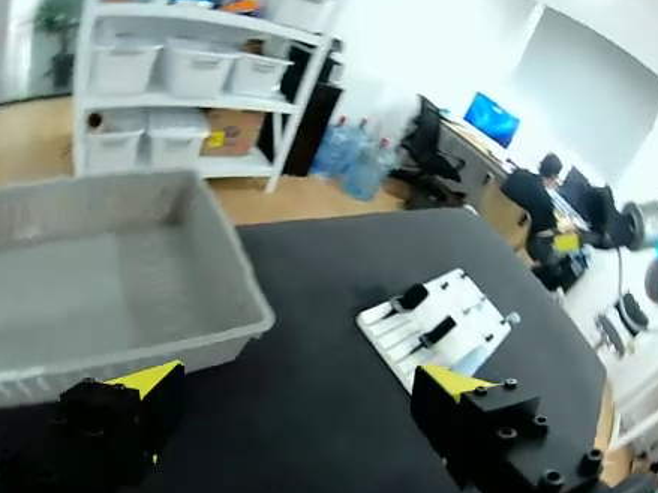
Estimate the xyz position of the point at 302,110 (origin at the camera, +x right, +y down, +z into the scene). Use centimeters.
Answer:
(-15.2, -83.9, 181.2)

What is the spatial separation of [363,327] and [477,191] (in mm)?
2787

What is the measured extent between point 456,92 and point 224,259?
128.05 inches

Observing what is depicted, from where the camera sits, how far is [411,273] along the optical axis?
0.521 m

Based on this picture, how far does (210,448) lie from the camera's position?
213mm

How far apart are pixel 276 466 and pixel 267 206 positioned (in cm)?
171.3

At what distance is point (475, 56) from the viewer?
8.245 feet

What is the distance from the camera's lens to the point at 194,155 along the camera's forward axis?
1.497 metres

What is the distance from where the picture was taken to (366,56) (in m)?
2.049

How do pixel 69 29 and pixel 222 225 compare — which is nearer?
pixel 222 225

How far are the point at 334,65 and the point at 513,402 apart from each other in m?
2.149

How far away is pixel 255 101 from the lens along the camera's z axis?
1493 mm

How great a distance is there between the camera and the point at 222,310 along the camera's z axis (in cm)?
30.8

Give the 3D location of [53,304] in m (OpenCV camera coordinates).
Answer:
(-0.287, 0.061, 0.234)

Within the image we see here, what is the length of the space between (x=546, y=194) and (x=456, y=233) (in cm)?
131.4

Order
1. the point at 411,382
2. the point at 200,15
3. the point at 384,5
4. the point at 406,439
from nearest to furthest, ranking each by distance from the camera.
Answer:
the point at 406,439, the point at 411,382, the point at 200,15, the point at 384,5

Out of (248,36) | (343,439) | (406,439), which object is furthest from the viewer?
(248,36)

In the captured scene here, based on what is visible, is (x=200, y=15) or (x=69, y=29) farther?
(x=69, y=29)

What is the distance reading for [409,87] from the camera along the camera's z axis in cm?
246.8

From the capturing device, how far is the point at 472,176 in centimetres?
275.7

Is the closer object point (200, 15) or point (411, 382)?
point (411, 382)

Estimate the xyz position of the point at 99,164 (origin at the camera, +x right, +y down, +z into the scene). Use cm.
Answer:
(-112.2, -42.0, 122.4)

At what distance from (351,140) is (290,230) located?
6.241 ft
